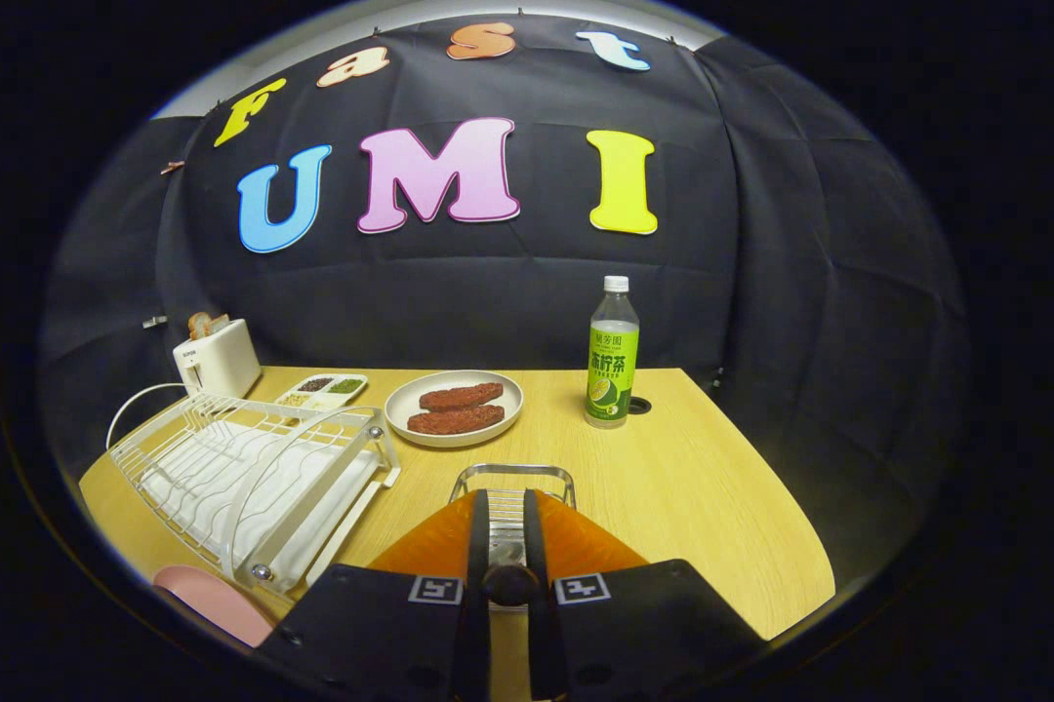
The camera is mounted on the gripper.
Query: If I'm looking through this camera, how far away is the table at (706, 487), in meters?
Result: 0.263m
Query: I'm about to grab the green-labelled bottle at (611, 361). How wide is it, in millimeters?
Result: 60mm
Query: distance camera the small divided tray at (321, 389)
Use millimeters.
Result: 521mm
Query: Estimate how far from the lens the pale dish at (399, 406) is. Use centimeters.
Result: 46.3cm
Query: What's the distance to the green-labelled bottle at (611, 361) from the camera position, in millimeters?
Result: 365mm
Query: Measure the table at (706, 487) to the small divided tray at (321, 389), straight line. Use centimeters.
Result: 61.8cm
